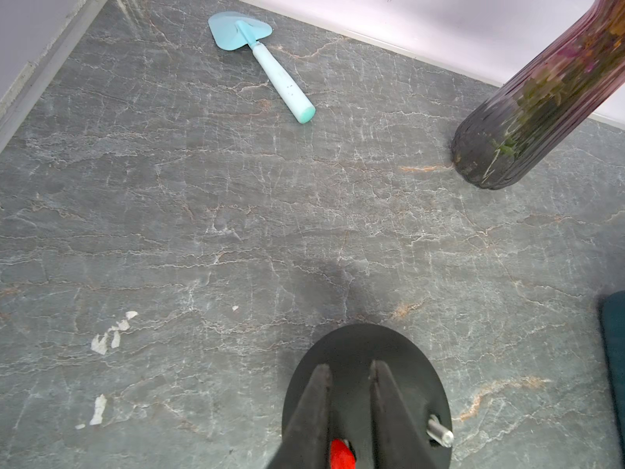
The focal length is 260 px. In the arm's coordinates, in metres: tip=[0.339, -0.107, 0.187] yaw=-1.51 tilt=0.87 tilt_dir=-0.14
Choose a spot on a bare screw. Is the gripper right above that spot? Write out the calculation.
Bare screw: at (440, 434)
Where the gripper would land: (304, 357)
Error right in the image: about 0.064 m
Error up in the image: about -0.031 m
Image right, in the arm's axes = (cos(yaw), sin(yaw)) = (cos(-1.51), sin(-1.51)) = (0.061, -0.998)
Image up, in the arm's axes = (-sin(yaw), cos(yaw)) = (0.998, 0.061)
Move = error right * image right + error up * image up = 0.064 * (0.061, -0.998) + (-0.031) * (0.998, 0.061) = (-0.027, -0.066) m
Target = tip + move = (0.339, -0.107) + (-0.027, -0.066) = (0.312, -0.173) m
Distance to move = sqrt((-0.027)^2 + (-0.066)^2) = 0.071 m
Lined up (within 0.02 m)? 0.071 >= 0.02, so no
